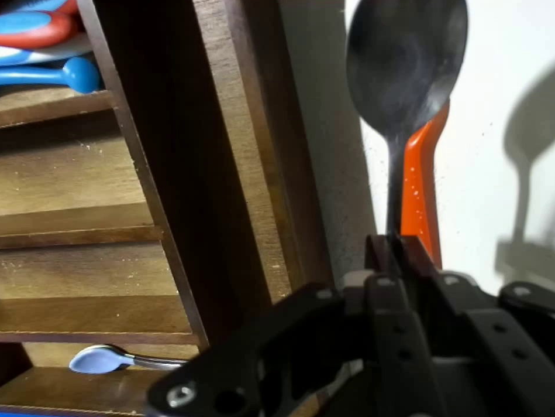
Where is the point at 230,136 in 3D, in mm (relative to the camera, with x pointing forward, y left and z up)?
(254, 27, 42)

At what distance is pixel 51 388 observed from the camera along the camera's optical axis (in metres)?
0.367

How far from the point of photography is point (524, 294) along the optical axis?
0.374ft

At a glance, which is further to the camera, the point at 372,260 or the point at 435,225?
the point at 435,225

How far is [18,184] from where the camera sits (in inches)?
12.56

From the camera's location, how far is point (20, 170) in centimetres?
31.3

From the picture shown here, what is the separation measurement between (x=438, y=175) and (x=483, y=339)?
15.2cm

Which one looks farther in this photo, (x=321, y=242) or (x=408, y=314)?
(x=321, y=242)

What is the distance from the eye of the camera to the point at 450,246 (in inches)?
9.54

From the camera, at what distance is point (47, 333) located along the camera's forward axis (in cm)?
30.7

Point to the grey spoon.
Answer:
(406, 63)

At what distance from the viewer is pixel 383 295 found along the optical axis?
4.62 inches

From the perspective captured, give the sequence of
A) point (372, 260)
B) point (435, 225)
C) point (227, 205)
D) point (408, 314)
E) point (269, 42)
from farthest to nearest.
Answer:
point (227, 205)
point (435, 225)
point (269, 42)
point (372, 260)
point (408, 314)

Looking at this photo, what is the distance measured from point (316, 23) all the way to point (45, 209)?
0.228m

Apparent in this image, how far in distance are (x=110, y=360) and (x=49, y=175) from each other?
15.1 cm

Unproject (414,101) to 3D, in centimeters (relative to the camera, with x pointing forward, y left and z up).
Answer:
(15.5, -5.1, 4.0)

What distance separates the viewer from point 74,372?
0.376 m

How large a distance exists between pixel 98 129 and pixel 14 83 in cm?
5.0
